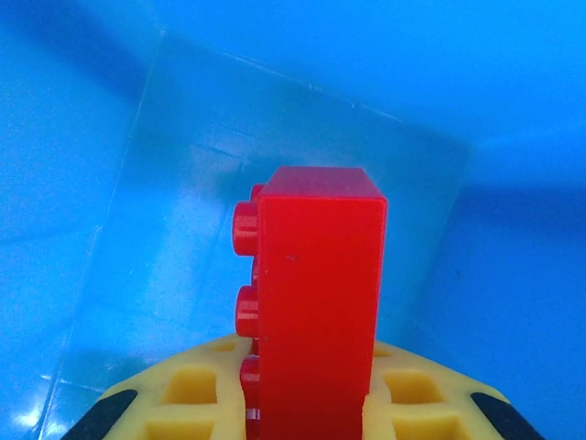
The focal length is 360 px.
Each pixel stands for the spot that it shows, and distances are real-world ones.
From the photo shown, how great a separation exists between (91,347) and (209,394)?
0.305ft

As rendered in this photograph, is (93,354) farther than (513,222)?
Yes

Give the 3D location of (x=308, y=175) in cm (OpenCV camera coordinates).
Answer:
(0.2, -0.9, 6.9)

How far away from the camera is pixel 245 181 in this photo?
135mm

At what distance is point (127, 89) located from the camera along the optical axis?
0.383 feet

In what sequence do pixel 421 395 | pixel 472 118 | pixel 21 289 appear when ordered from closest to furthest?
pixel 421 395
pixel 21 289
pixel 472 118

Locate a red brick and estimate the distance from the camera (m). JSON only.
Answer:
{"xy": [316, 303], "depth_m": 0.055}

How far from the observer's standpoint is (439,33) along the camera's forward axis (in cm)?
8.6

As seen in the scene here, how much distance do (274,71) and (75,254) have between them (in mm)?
94

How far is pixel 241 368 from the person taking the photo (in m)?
0.065

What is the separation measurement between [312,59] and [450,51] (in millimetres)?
43

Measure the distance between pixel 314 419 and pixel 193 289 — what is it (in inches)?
3.51

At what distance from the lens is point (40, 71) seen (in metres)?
0.078

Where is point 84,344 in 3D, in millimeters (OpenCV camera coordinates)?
(-81, 47, 136)

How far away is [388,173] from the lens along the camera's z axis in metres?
0.140

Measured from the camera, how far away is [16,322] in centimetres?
10.0

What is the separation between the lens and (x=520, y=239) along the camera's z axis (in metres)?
0.112
